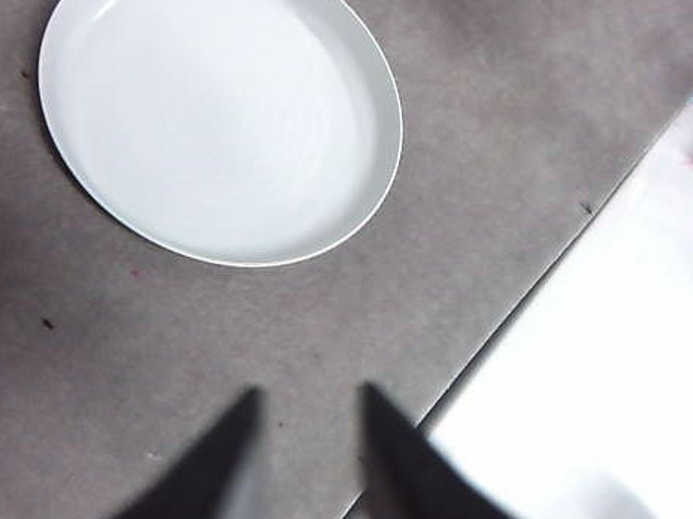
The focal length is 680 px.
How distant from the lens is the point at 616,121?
0.472 metres

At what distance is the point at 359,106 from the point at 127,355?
0.187 m

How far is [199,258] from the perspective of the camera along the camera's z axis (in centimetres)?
31.2

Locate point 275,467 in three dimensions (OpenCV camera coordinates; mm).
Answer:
(-32, 95, 311)

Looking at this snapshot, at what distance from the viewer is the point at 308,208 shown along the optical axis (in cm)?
35.4

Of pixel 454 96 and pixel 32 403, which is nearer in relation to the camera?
pixel 32 403

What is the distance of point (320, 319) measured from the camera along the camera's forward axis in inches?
13.45

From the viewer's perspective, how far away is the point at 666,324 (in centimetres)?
43.2

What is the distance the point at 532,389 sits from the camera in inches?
14.90

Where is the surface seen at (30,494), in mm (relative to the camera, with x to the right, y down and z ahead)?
(-126, 94, 269)

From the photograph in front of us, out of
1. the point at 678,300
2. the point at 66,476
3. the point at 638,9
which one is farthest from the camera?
the point at 638,9

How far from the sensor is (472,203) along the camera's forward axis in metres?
0.402

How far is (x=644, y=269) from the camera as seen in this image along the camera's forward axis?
0.439 metres

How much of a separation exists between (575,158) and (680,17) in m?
0.190

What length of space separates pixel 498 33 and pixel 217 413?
1.016 ft

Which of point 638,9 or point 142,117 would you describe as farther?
point 638,9

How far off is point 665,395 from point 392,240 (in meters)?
0.190

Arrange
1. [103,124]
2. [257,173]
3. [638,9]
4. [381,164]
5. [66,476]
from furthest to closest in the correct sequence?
[638,9] > [381,164] > [257,173] > [103,124] > [66,476]

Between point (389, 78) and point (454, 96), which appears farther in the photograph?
point (454, 96)

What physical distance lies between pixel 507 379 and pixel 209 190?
188 millimetres

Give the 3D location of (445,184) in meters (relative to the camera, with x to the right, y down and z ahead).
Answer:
(0.058, -0.044, 0.399)

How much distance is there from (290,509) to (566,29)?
37.1 centimetres

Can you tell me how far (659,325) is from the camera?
0.429 metres
